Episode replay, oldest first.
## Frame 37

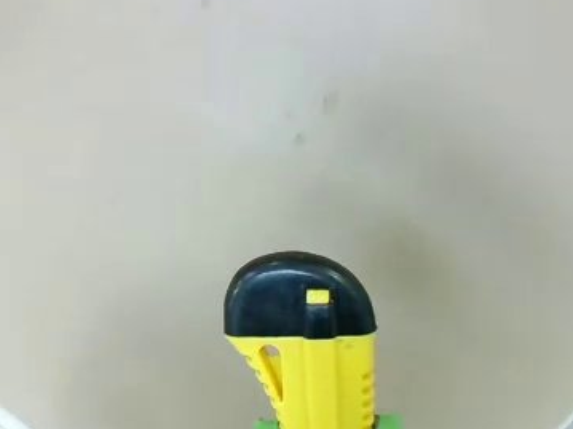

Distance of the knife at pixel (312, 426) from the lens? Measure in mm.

roughly 126 mm

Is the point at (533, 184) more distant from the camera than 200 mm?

yes

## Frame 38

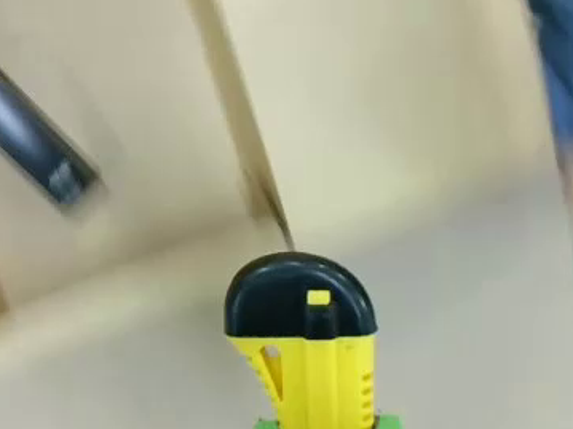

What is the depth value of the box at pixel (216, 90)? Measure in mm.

roughly 378 mm

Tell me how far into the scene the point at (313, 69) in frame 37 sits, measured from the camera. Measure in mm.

roughly 275 mm

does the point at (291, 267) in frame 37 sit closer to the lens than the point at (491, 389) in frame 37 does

yes

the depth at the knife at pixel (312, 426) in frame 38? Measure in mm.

roughly 127 mm

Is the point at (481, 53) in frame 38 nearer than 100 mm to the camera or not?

no

